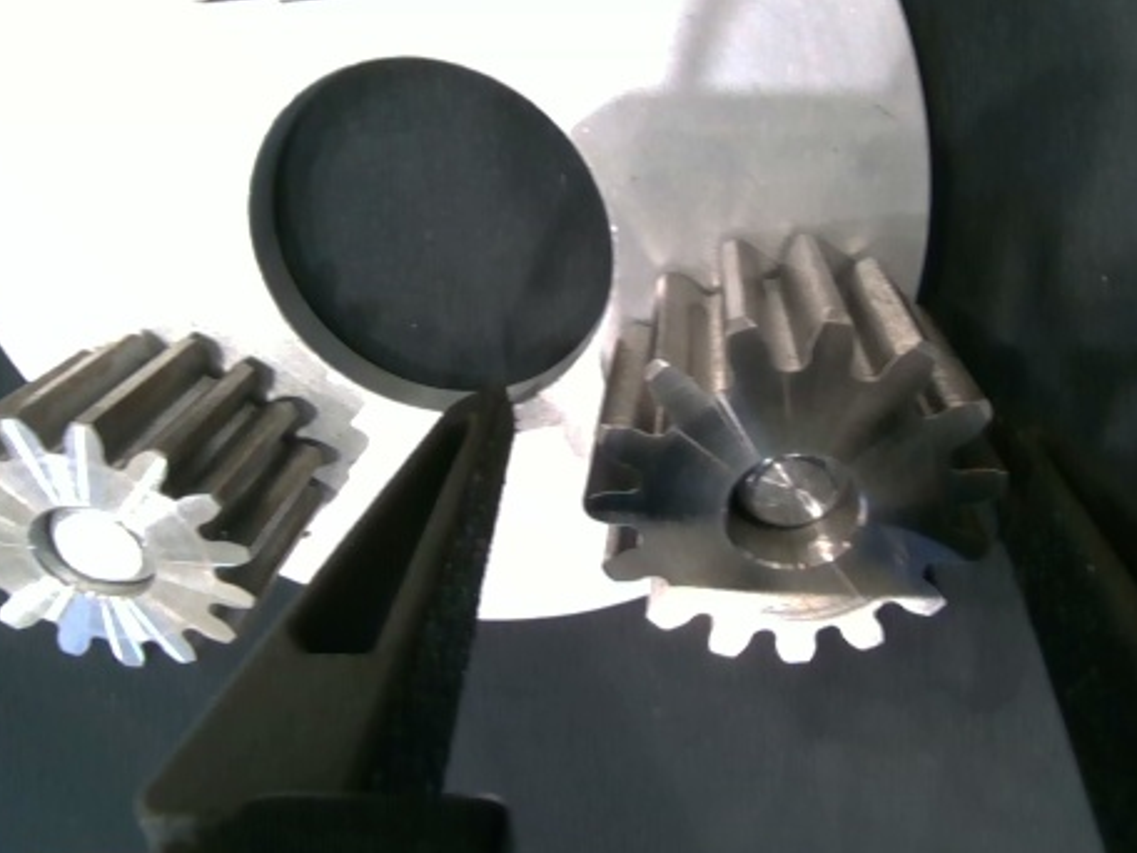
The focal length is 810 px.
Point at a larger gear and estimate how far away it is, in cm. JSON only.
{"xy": [794, 465], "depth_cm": 10.3}
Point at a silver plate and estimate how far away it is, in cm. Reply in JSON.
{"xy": [91, 106], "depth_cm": 10.6}
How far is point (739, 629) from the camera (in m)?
0.113
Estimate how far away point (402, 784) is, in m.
0.075
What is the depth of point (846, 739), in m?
0.185
